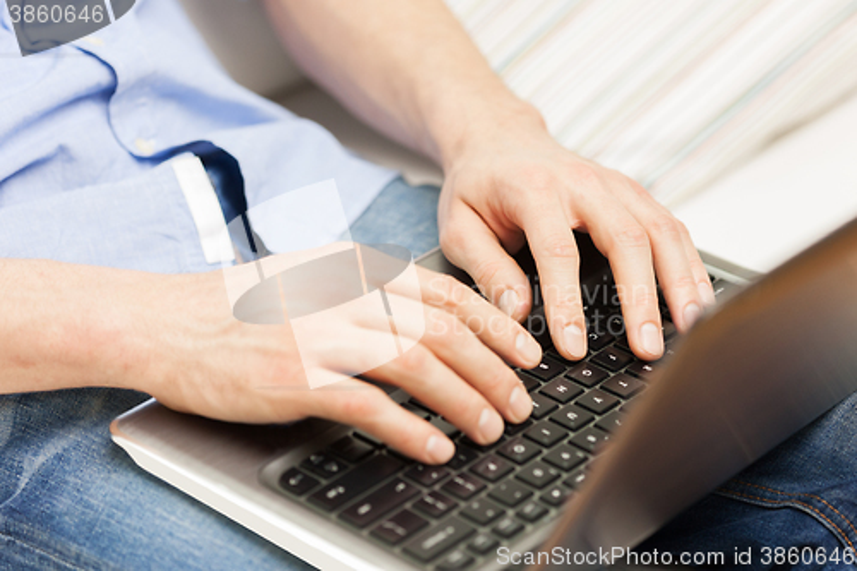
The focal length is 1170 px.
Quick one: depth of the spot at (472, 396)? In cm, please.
Its depth is about 56.2 centimeters.
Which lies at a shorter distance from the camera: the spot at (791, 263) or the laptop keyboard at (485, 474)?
I'd say the spot at (791, 263).
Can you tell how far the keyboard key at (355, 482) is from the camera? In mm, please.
I'd estimate 542 millimeters.
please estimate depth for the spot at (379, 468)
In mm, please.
Its depth is about 550 millimeters.
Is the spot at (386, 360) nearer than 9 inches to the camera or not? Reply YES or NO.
NO.
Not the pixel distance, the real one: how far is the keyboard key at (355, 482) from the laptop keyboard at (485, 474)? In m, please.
Roughly 0.061 meters in a straight line.
